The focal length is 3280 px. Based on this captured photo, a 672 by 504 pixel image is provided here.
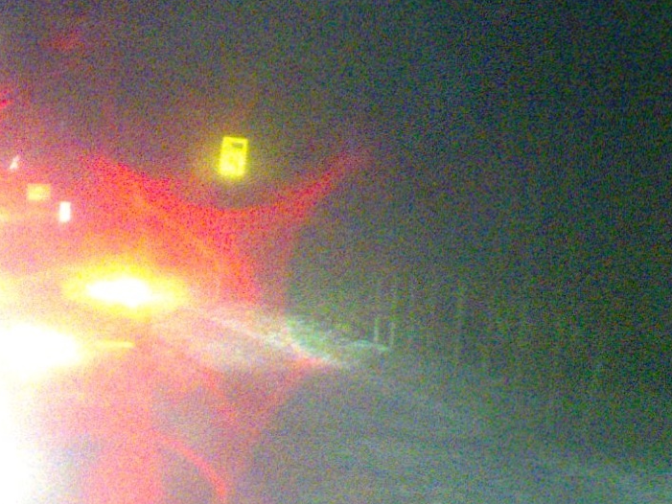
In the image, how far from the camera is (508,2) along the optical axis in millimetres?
46503

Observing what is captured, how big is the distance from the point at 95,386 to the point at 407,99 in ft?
104

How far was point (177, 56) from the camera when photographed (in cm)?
5535

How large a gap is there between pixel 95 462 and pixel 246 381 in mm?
1269

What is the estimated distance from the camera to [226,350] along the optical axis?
79.6 ft

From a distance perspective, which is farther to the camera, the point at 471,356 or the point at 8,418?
the point at 471,356

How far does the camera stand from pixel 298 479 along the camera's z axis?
1934 centimetres

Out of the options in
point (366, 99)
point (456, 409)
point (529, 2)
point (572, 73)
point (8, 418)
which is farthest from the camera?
point (366, 99)

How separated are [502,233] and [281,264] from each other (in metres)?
14.1

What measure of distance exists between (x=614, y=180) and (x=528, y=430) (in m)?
20.7

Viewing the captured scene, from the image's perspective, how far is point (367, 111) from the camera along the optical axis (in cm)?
5525

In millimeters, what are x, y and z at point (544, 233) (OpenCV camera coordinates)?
(2638, -232, 41799)

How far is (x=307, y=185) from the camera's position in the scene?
55.7 m

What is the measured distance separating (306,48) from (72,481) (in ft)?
104

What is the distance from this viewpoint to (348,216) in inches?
2182

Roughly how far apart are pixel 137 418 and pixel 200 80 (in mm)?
31501

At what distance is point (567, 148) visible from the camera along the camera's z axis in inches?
1633

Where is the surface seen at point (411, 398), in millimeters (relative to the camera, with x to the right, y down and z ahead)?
(643, 1232, 27933)

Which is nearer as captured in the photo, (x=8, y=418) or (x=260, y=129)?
(x=8, y=418)

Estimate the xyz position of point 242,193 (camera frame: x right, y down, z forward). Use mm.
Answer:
(-1587, -993, 55456)

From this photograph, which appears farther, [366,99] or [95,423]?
[366,99]

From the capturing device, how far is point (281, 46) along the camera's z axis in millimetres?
55429

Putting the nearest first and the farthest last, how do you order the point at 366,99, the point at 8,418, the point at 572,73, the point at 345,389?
the point at 8,418
the point at 345,389
the point at 572,73
the point at 366,99
